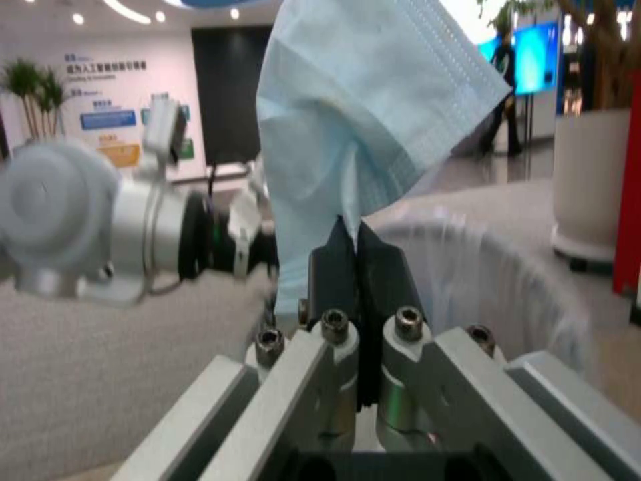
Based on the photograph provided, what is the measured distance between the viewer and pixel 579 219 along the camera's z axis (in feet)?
4.503

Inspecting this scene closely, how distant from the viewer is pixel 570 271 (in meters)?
1.283

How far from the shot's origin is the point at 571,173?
4.476 feet

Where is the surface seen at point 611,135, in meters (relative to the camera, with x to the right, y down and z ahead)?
(1.068, -0.300, 1.196)

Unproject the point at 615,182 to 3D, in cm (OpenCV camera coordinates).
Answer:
(110.3, -17.4, 121.9)

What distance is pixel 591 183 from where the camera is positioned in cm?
128.8

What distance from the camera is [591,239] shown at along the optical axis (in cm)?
133.2

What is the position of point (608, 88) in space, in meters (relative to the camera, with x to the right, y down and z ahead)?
(1.129, -0.461, 1.279)

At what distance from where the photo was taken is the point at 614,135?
1.190 m

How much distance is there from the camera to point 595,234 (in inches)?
51.86

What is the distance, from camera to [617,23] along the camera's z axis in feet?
4.029

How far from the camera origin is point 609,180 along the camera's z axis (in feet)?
4.040
